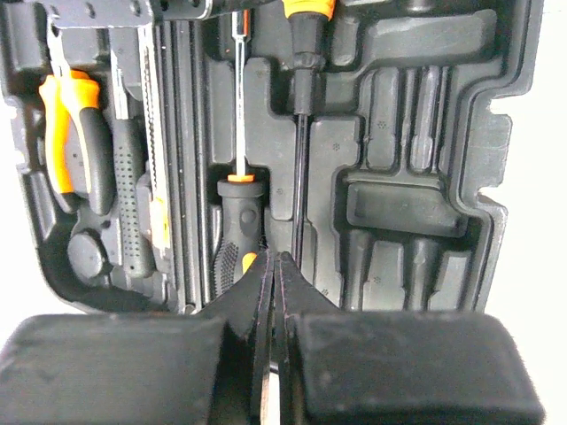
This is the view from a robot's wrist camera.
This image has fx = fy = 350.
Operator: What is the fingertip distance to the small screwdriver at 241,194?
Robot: 0.047 meters
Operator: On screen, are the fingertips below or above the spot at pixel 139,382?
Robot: above
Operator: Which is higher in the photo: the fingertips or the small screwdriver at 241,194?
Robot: the small screwdriver at 241,194
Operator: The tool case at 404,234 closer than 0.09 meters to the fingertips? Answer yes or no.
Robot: yes
